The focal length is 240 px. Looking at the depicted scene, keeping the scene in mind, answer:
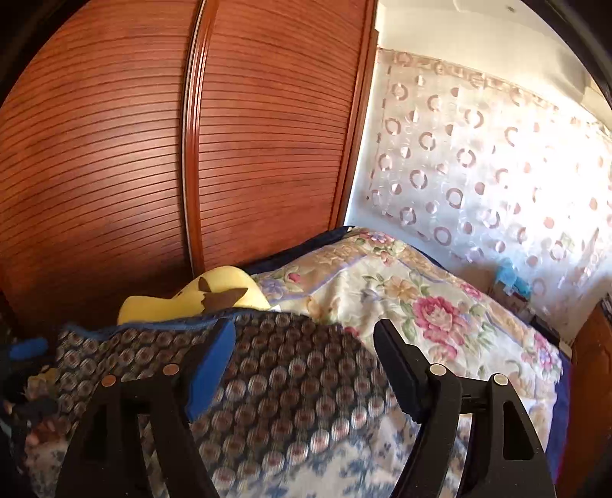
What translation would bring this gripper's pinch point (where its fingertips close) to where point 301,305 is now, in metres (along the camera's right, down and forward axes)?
(-0.010, 0.085, 0.538)

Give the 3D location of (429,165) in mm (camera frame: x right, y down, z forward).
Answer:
(882, -681, 1413)

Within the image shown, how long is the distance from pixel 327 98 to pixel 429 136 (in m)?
1.035

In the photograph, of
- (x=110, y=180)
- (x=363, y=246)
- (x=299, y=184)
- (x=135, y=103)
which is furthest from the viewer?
(x=363, y=246)

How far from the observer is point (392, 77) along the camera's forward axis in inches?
52.24

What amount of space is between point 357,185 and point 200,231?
152.1cm

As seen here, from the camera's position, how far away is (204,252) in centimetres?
71.9

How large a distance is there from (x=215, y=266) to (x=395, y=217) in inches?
56.37

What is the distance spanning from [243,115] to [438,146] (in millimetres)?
1386

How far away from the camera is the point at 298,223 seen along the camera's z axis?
38.85 inches

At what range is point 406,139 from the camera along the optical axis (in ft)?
4.794

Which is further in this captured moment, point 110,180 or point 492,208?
point 492,208

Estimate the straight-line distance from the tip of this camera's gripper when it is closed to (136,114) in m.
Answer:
0.592

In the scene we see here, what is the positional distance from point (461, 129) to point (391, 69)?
728mm

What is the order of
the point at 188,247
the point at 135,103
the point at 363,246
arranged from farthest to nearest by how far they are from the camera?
the point at 363,246, the point at 188,247, the point at 135,103

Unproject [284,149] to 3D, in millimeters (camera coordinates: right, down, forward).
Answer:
(-68, -376, 735)

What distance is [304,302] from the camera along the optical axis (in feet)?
2.228

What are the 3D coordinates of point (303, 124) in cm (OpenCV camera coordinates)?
(-0.2, -47.8, 73.0)

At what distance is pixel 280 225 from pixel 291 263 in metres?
0.180

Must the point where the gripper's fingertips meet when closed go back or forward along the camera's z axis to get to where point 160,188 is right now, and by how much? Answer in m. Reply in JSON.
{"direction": "forward", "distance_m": 0.390}

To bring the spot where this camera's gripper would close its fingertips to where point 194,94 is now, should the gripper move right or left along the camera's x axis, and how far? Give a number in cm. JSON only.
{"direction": "left", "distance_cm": 27.1}

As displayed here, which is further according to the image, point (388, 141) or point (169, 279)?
point (388, 141)

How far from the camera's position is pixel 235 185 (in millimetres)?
679

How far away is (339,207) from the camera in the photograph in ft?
3.717

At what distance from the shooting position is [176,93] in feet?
1.322

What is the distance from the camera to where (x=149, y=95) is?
361 mm

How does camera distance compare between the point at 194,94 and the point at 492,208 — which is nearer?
the point at 194,94
